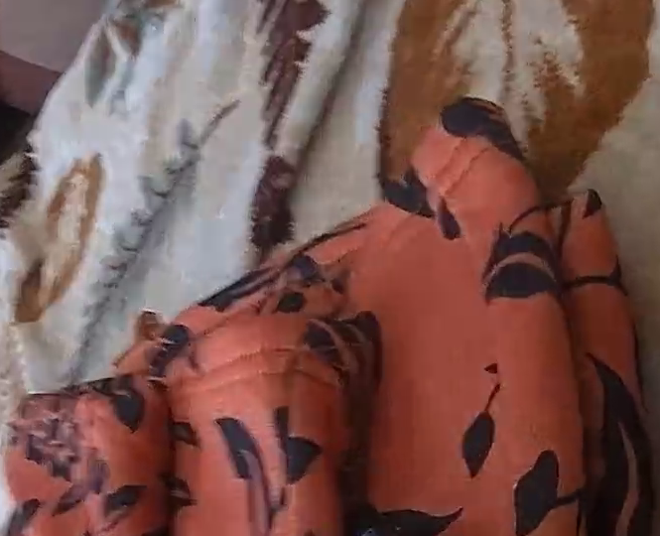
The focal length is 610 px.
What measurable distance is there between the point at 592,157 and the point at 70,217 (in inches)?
15.67

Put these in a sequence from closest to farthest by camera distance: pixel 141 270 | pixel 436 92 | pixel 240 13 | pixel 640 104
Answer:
pixel 640 104
pixel 436 92
pixel 240 13
pixel 141 270

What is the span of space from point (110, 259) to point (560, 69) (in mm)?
295

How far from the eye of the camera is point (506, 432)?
0.113 meters

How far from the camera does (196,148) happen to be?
316mm

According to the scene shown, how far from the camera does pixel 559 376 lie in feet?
0.365

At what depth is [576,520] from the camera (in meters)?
0.098

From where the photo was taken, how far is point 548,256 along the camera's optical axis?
0.402ft

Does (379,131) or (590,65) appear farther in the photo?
(379,131)

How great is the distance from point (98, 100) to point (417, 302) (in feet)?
1.252

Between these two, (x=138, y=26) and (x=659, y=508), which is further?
(x=138, y=26)

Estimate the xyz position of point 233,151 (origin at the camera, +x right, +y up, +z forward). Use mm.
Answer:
(-44, 56, 288)

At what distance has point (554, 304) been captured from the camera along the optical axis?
117 mm

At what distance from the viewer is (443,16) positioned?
0.207m

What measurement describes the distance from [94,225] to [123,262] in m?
0.065

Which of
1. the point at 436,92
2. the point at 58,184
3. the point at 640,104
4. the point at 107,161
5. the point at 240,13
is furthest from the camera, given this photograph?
the point at 58,184

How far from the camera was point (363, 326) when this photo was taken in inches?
6.32

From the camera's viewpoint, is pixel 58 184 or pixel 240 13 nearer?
pixel 240 13

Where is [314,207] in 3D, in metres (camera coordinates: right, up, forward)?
(-0.006, 0.023, 0.237)

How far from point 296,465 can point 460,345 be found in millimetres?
46

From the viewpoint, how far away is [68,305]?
1.333ft

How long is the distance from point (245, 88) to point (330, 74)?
6.9 cm

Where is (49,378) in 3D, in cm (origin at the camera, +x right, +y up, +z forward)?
(-19.5, -7.6, 38.9)
